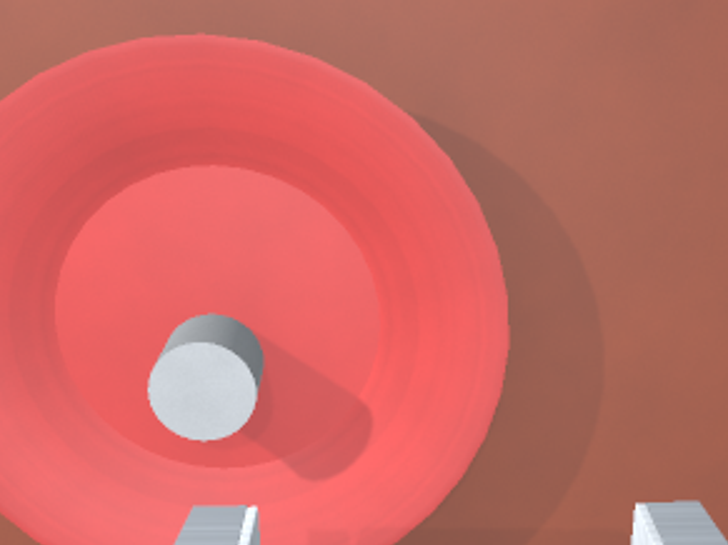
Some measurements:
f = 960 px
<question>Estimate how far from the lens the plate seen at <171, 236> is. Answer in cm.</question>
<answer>29.3</answer>
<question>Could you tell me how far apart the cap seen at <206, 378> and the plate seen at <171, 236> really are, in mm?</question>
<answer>46</answer>
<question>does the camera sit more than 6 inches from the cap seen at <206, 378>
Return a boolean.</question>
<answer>true</answer>
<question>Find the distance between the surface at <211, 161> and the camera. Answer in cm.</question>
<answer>28.6</answer>
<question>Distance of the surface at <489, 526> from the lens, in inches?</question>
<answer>13.0</answer>
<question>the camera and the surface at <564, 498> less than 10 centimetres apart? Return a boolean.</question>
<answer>false</answer>
